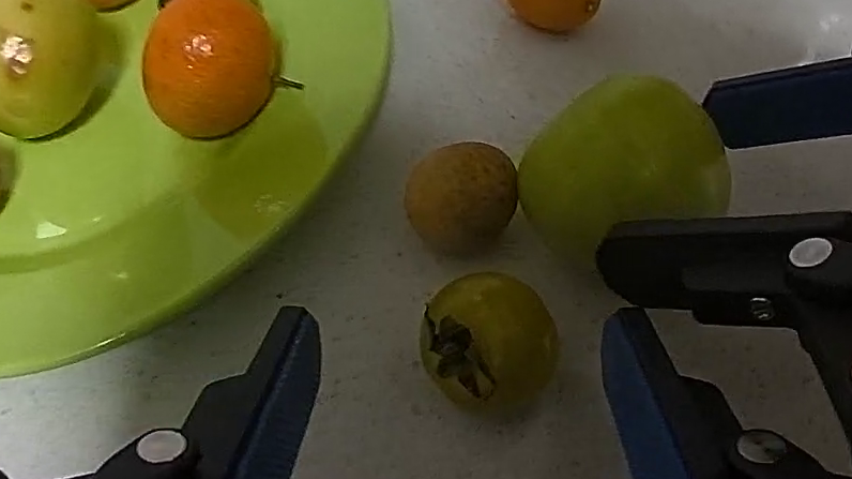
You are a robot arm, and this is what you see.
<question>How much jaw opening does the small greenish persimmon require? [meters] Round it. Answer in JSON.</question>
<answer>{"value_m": 0.03}</answer>
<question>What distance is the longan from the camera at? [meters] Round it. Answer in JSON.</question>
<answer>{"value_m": 0.15}</answer>
